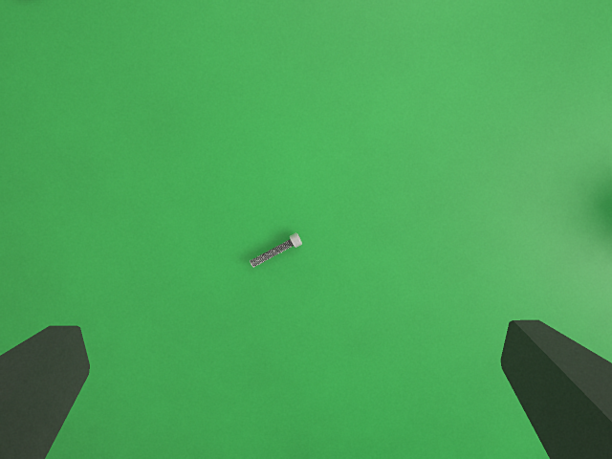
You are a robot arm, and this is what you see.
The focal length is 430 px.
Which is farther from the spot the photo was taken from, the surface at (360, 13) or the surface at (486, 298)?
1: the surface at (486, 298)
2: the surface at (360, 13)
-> 1
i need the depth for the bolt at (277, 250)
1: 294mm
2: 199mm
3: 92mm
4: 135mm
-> 2
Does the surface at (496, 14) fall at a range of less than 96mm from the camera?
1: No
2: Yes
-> 1
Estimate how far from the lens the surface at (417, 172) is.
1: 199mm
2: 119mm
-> 1
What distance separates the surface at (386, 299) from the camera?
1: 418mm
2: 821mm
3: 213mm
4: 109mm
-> 3
